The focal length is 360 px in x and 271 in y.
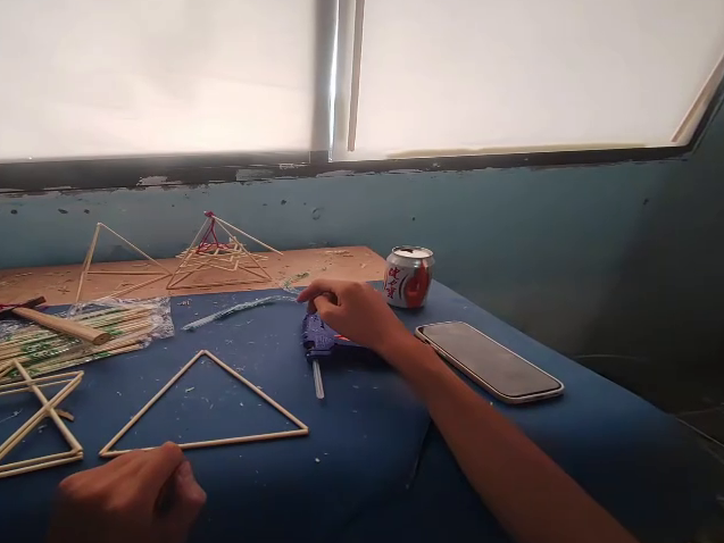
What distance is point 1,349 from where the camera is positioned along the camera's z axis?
1.181 ft

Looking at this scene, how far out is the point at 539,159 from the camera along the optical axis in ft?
3.34

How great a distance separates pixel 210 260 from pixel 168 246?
248 mm

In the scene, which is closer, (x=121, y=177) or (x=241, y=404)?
(x=241, y=404)

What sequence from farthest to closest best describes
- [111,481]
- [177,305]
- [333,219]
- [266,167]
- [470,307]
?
[333,219] > [266,167] > [470,307] > [177,305] > [111,481]

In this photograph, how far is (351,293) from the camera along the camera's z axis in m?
0.40

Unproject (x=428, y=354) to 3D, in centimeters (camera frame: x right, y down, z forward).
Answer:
(5.6, 10.0, 37.6)

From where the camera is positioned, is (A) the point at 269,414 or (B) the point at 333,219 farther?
(B) the point at 333,219

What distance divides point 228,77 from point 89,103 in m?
0.27

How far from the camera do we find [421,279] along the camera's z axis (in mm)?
570

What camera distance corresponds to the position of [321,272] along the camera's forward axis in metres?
0.71

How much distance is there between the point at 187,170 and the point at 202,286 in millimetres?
348

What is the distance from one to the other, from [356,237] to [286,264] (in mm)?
274

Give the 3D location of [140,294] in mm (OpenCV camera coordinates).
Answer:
(-370, 57, 547)

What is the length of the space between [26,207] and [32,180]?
0.08 m

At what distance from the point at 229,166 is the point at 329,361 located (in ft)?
1.86

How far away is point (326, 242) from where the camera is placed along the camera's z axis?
0.93 m

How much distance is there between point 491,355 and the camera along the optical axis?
47.7 centimetres

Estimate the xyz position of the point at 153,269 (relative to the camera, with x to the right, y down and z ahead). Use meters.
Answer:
(-0.433, -0.002, 0.685)

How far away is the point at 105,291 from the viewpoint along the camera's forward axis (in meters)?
0.56

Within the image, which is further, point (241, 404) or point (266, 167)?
point (266, 167)

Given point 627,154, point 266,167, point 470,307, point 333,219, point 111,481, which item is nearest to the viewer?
point 111,481

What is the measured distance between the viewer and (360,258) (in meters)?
0.81
